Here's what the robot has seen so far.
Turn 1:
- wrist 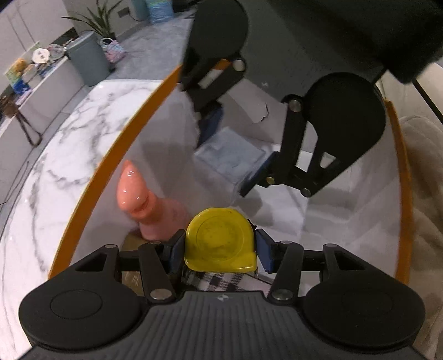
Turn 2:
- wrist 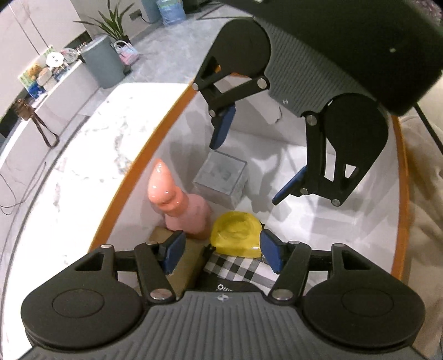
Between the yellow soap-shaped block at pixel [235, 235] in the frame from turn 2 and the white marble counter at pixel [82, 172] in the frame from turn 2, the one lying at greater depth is the white marble counter.
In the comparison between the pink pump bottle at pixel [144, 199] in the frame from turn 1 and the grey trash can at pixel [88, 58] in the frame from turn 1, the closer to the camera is the pink pump bottle.
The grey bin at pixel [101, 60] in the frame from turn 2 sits 112.0 centimetres from the camera.
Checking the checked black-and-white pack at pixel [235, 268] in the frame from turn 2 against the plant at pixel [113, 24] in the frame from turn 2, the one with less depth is the checked black-and-white pack.
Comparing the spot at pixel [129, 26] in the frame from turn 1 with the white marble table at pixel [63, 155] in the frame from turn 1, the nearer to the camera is the white marble table at pixel [63, 155] in the frame from turn 1.
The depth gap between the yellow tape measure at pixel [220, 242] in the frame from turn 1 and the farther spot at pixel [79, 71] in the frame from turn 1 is 96.7 centimetres.
